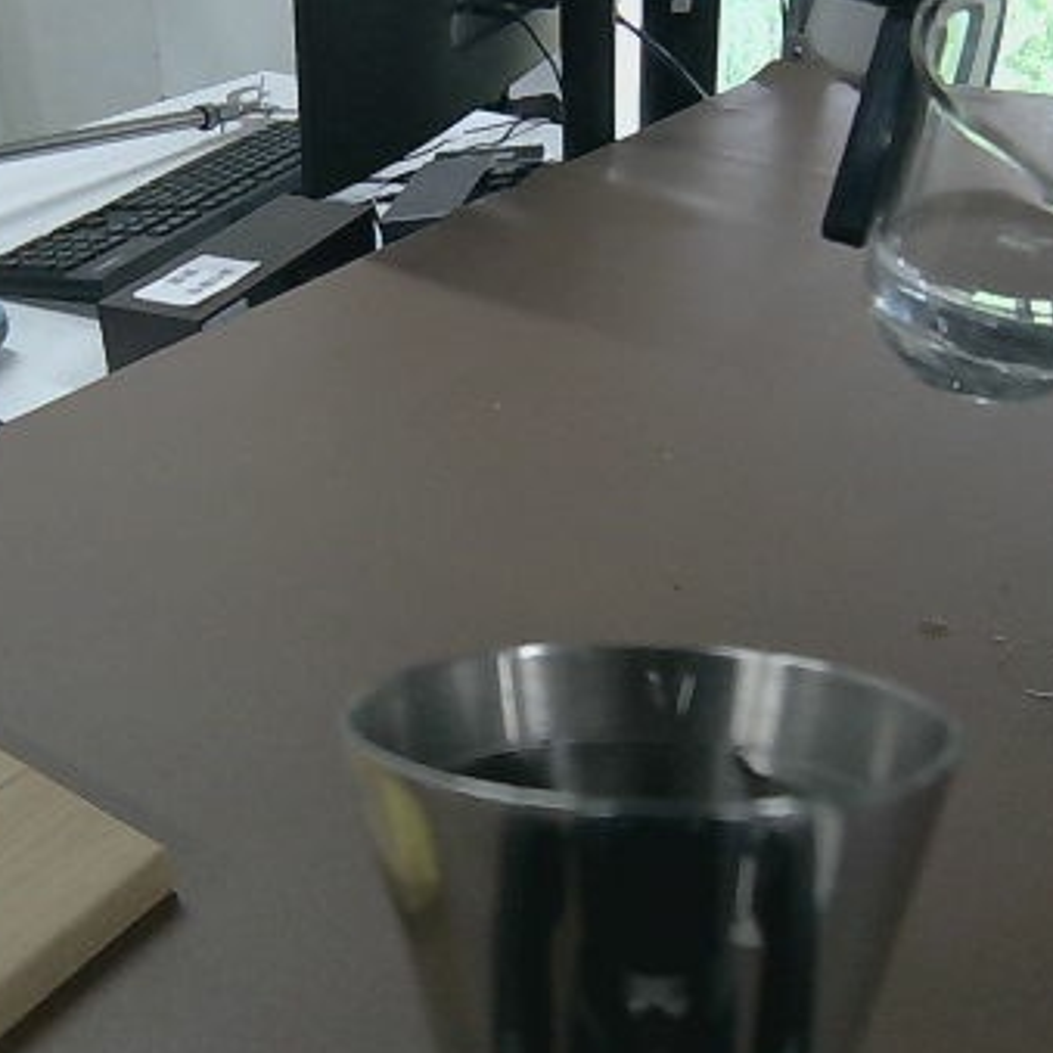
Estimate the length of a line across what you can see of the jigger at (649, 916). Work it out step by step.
Real span ~ 3.5 cm
Edge pixels: (399, 916), (899, 916)
Span in the image = 899 - 399 = 500 px
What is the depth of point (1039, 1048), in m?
0.376
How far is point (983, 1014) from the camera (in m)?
0.386
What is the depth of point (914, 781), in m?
0.098
